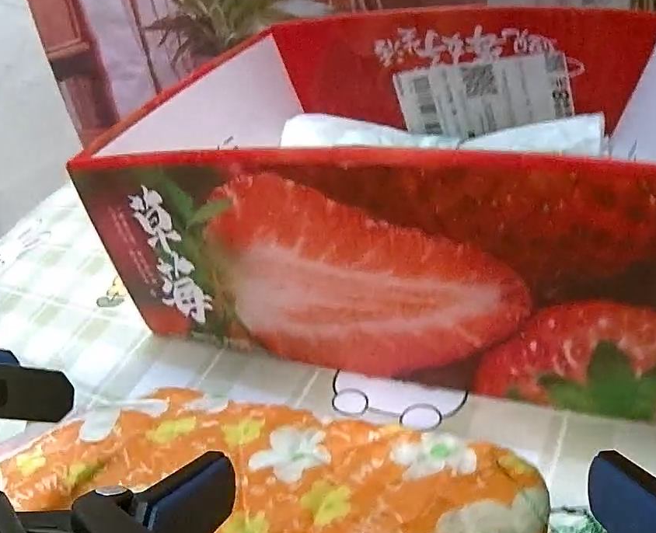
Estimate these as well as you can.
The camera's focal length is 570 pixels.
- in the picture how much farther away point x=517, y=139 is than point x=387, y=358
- It's 0.088 metres farther away.
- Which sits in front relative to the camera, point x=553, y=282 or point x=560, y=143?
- Point x=553, y=282.
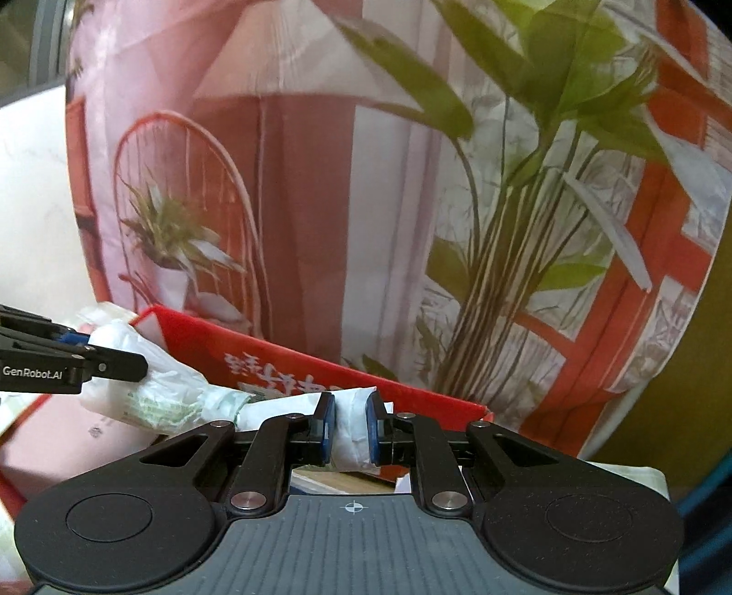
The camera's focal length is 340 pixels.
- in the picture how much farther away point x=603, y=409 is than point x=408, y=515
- It's 0.275 metres farther away.
